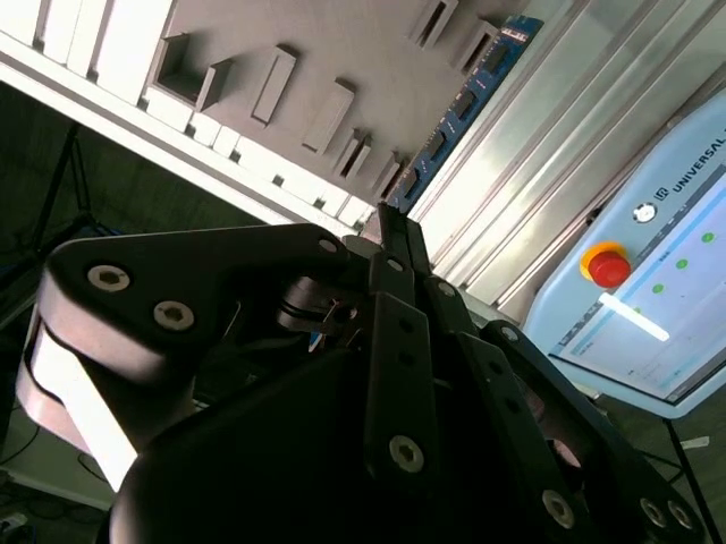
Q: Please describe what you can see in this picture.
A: A black gripper reaches towards a blue circuit board with dark chips beside a grey slotted fixture, with a light blue Universal Robots control tablet off to the right.
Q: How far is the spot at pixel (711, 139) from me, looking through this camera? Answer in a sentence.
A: Seen from the camera, the spot at pixel (711, 139) lies at a depth of 316 mm.
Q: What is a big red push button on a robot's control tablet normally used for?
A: It is used to stop the robot quickly in an emergency.
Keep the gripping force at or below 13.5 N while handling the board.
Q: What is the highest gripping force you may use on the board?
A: 13.5 N
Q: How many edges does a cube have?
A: A cube has twelve edges.
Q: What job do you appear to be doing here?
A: I seem to be picking up or placing a memory module at the grey fixture.
